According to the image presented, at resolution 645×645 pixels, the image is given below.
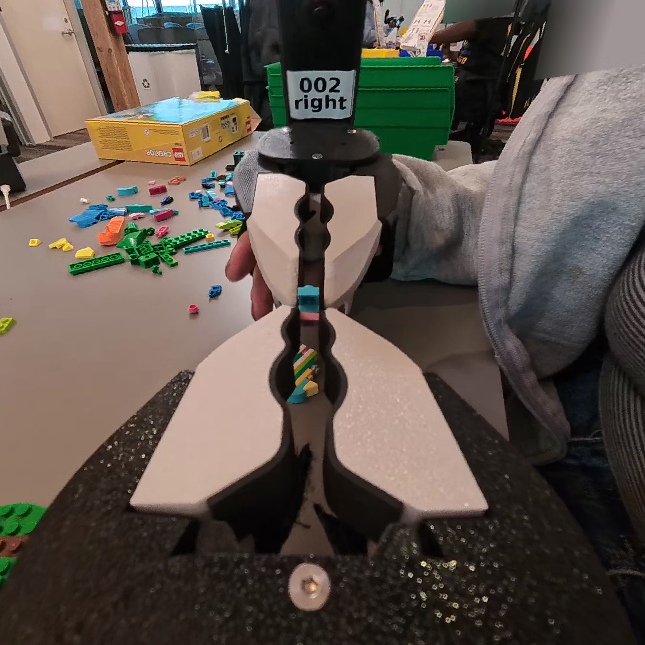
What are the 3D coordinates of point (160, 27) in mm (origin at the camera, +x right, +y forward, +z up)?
(-2100, 4669, 3772)

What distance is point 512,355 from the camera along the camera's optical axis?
0.24 m

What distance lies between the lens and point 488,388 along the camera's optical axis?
22.5 centimetres

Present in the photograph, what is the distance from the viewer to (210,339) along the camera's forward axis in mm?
256

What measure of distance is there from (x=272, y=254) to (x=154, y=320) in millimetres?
164

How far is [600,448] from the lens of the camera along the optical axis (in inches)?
10.27

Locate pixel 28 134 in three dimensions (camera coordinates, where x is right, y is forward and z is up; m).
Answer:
(-3.074, 3.656, 1.951)

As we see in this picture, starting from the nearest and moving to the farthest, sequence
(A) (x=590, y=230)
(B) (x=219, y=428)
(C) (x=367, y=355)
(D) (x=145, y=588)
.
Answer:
(D) (x=145, y=588) < (B) (x=219, y=428) < (C) (x=367, y=355) < (A) (x=590, y=230)

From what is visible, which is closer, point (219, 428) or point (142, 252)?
point (219, 428)

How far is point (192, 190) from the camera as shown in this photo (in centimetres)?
50.7

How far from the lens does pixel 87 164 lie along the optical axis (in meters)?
0.61

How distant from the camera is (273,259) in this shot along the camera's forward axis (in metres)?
0.15

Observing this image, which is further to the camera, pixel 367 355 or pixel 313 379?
pixel 313 379

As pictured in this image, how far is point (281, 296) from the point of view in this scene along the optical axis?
0.488 feet

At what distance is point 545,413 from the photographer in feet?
0.81

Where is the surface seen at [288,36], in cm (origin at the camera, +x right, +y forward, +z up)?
(-1.9, 19.1, 14.7)

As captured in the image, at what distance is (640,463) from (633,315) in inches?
3.49

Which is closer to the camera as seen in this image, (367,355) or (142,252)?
(367,355)

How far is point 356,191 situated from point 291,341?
0.10m

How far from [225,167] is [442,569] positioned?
2.063 ft

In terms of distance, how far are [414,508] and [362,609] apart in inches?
0.82

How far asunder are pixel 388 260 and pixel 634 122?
0.16 m

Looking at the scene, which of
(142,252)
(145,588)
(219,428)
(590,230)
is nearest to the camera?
(145,588)
